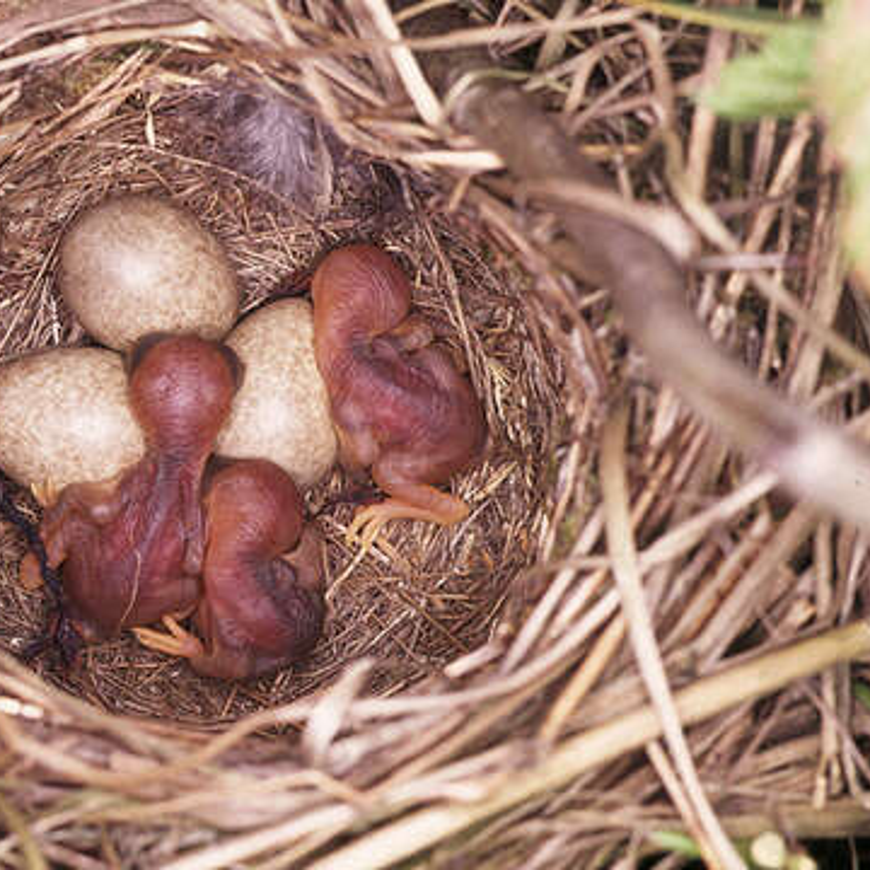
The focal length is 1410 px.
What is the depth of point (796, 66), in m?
0.083
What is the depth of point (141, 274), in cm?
12.4
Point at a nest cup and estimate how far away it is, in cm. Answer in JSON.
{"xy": [269, 242], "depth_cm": 13.6}
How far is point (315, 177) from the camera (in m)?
0.127
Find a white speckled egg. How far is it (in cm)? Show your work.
Location: (281, 395)
Endpoints: (269, 305), (300, 486)
Apparent size = √((300 - 269)² + (486 - 305)²) = 184 px
Physical size ≈ 1.7 cm
Depth = focal length × physical size / apparent size = 1410 × 1.7 / 184 = 13.0 cm
